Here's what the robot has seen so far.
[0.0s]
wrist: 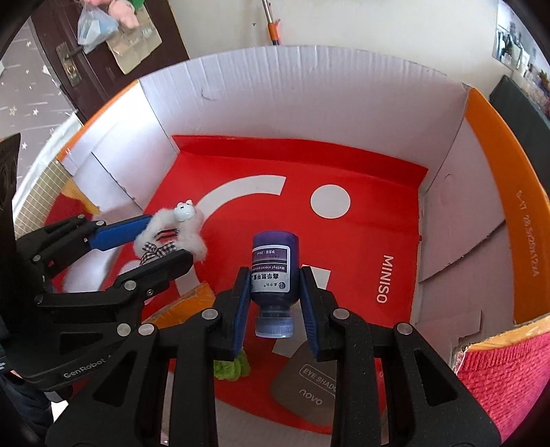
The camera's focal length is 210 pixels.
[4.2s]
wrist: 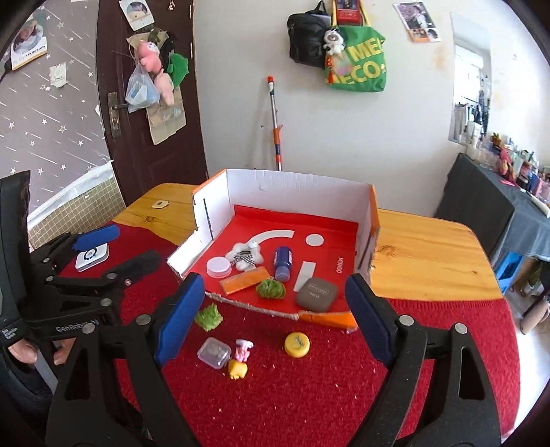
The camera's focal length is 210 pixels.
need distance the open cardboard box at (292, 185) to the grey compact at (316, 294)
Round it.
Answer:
The vector from the open cardboard box at (292, 185) to the grey compact at (316, 294) has a length of 8 in.
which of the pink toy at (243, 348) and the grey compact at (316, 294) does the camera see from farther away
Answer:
Of the pink toy at (243, 348) and the grey compact at (316, 294), the more remote from the camera is the grey compact.
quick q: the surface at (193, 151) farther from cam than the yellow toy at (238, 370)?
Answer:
yes
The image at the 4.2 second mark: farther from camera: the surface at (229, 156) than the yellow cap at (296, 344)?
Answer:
yes
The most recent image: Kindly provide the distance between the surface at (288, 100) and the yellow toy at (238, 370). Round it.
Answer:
Straight-line distance, the surface at (288, 100) to the yellow toy at (238, 370): 53 in.
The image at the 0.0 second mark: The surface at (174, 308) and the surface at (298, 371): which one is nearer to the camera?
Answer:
Of the surface at (174, 308) and the surface at (298, 371), the camera is closer to the surface at (298, 371).
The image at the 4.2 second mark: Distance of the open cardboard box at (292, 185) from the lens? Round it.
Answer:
The depth of the open cardboard box at (292, 185) is 15 in.
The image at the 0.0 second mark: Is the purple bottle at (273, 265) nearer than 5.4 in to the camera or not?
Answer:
yes
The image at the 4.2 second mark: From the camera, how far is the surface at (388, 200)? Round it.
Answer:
The camera depth at the surface at (388, 200) is 50 in.
